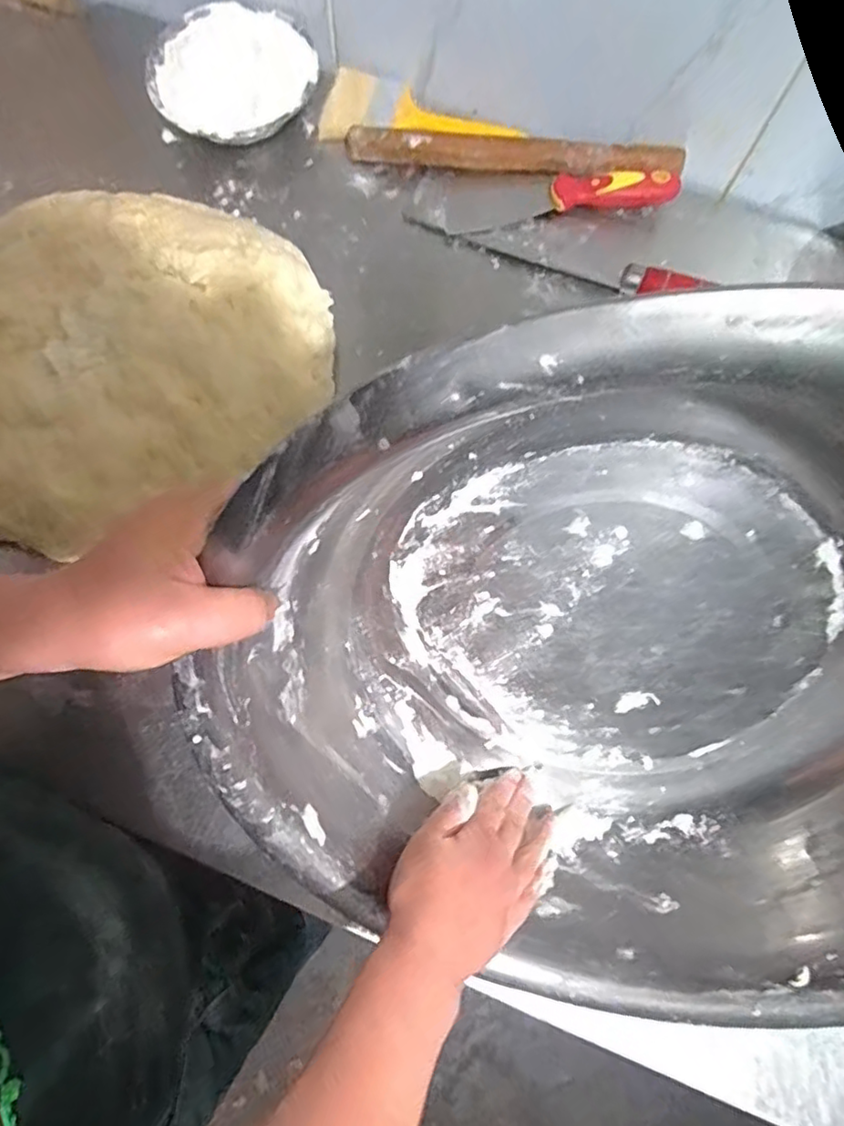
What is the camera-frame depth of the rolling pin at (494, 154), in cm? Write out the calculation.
Opposite edges: (345, 146), (683, 167)
Actual span across the line of sight ~ 30.9 cm
Span in pixels = sqrt((683 - 345)**2 + (167 - 146)**2) = 339 px
Focal length ~ 610 px
Distance = focal length * actual span / span in pixels = 610 * 30.9 / 339 = 55.6 cm
